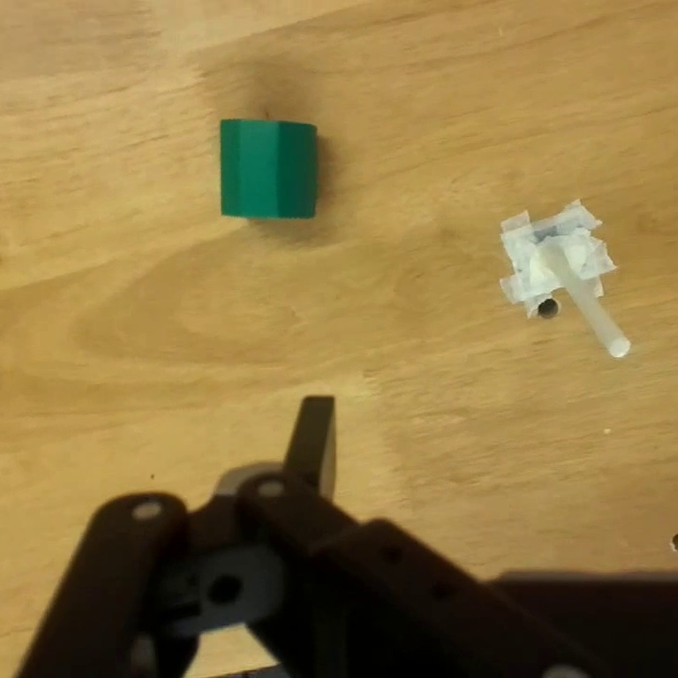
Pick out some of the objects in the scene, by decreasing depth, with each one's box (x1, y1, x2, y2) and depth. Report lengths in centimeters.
white plastic peg: [539, 238, 631, 359]; 30.8 cm
green hexagonal block: [220, 120, 317, 218]; 26.8 cm

